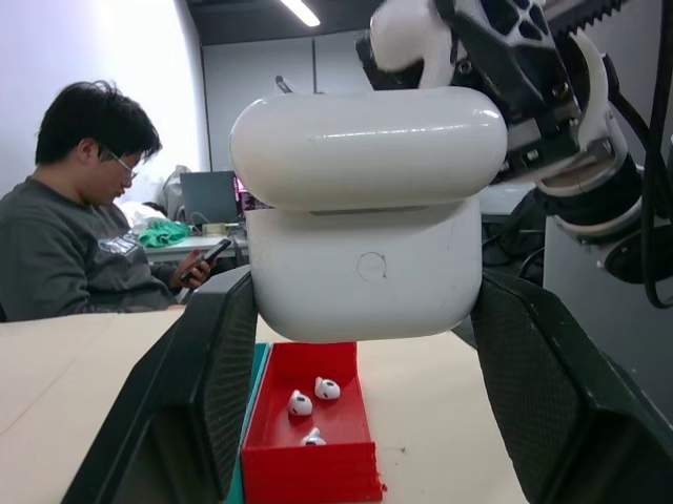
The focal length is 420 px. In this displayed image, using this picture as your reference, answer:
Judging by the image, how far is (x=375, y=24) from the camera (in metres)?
0.162

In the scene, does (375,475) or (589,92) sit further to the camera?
(375,475)

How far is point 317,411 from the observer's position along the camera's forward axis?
0.326 metres

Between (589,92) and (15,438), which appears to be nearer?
(589,92)

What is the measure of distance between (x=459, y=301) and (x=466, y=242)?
13mm

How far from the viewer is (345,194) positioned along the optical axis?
0.257 feet

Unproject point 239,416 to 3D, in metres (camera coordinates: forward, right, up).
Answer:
(0.077, -0.018, -0.030)

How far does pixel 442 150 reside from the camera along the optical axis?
0.075m

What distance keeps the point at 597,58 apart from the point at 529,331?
138mm

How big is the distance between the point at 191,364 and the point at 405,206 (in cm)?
5.1

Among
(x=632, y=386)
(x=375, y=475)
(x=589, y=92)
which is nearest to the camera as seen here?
(x=632, y=386)

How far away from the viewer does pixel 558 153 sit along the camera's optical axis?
15.8 centimetres

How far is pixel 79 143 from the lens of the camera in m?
0.870

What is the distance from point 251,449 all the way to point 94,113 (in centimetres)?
89.7

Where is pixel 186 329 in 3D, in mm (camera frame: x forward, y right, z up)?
(70, -25, -13)

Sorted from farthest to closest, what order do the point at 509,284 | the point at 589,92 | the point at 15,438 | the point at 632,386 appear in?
the point at 15,438 > the point at 589,92 > the point at 509,284 > the point at 632,386

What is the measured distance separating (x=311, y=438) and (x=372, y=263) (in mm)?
215

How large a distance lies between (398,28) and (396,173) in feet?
0.346

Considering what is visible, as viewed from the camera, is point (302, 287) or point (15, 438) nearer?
point (302, 287)

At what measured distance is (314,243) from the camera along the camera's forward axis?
8.7 centimetres

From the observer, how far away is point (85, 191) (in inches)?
35.28

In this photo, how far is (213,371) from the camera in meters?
0.064

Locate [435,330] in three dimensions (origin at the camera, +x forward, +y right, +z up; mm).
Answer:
(90, 22, -16)
